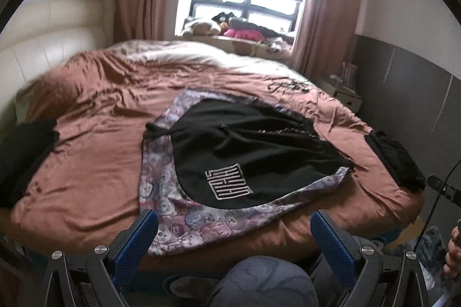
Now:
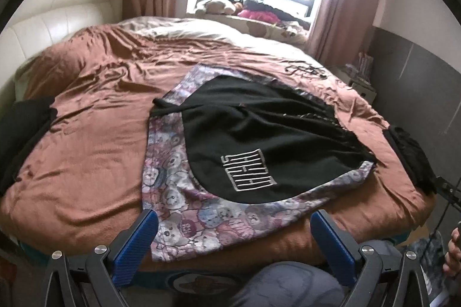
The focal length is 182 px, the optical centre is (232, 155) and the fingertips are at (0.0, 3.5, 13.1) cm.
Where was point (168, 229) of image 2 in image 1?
[161, 231]
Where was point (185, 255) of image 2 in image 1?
[175, 250]
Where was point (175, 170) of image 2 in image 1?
[166, 184]
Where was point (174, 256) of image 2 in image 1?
[166, 251]
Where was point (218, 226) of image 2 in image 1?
[202, 228]
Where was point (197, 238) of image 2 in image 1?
[185, 237]
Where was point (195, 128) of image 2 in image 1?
[183, 148]
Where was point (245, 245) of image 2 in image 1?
[225, 243]
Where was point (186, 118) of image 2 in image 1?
[175, 139]
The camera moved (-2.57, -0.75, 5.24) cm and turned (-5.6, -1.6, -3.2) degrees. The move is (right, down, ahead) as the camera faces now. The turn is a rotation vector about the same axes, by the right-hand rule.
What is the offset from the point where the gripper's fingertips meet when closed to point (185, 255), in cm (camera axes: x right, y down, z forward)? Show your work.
In image 1: (175, 250)
Lens distortion: significant, but it mostly cancels in the depth
Without the rotation = (175, 250) rotated by (5.6, 1.6, 3.2) degrees = (178, 225)
Disparity in y = 225 - 255 = -30 px
Pixels from centre = 225 - 155 = 70 px
Depth = (focal length × move down - pixels from centre × move ahead) / disparity = (182 × (-0.75) - 70 × 5.24) / (-30) = (-136.5 - 366.8) / (-30) = -503.3 / (-30) = 16.8 cm
Right of the camera ≈ -4.9 cm
Down from the camera ≈ 10.7 cm
Offset = (right, down, depth) - fingertips = (-4.9, 10.7, 16.8) - (0.0, 3.5, 13.1) = (-4.9, 7.2, 3.7) cm
Between the fingers? no
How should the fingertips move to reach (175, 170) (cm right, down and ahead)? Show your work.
In image 1: (166, 184)
Lens distortion: small
Without the rotation = (166, 184) rotated by (5.6, 1.6, 3.2) degrees = (171, 162)
Disparity in y = 162 - 170 = -8 px, too small to triangulate
Estimated depth ≈ 26.5 cm
Right of the camera ≈ -8.6 cm
Down from the camera ≈ 2.3 cm
Offset = (right, down, depth) - fingertips = (-8.6, 2.3, 26.5) - (0.0, 3.5, 13.1) = (-8.6, -1.2, 13.4) cm
Between the fingers? no
